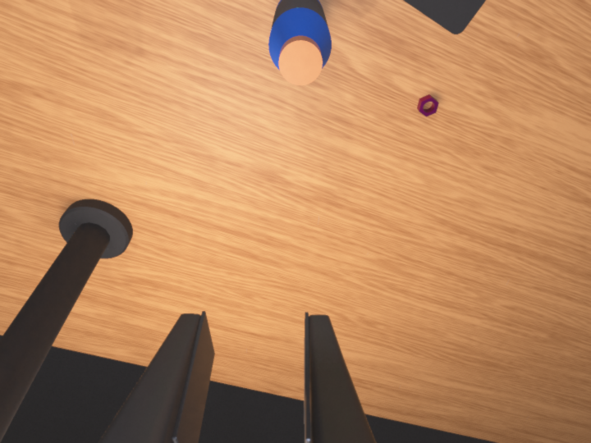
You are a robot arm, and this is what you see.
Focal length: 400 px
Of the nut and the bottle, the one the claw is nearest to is the bottle.
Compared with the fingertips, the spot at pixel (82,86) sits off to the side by 22.7 cm left.
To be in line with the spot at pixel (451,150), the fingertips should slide 19.2 cm right.
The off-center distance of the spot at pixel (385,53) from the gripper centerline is 9.8 cm right.
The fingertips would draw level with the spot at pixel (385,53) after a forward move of 37.5 cm.
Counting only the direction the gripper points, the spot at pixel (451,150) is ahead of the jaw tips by 37.2 cm.
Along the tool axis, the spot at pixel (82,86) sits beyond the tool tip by 37.1 cm.
